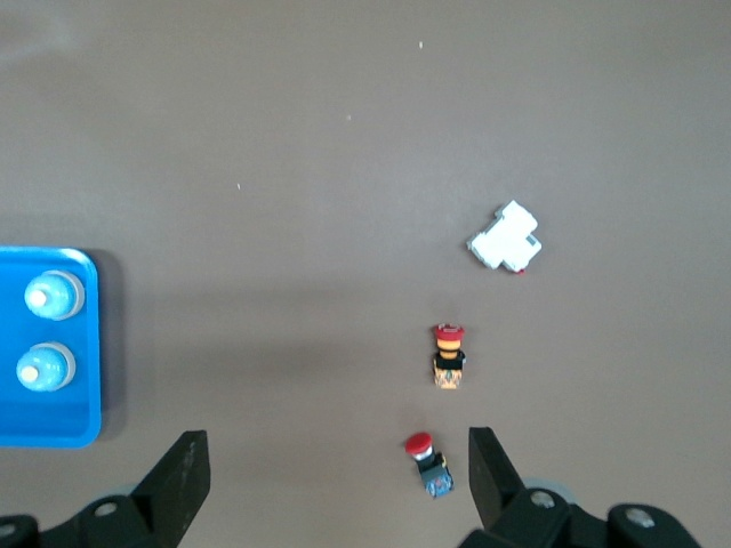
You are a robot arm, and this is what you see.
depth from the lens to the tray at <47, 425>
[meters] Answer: Depth: 0.60 m.
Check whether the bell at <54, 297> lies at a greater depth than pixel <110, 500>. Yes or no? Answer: Yes
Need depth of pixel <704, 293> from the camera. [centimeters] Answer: 57 cm.
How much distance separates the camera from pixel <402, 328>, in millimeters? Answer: 585 mm.
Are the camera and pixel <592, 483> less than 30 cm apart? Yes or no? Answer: No
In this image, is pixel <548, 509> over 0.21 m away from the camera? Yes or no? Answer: No
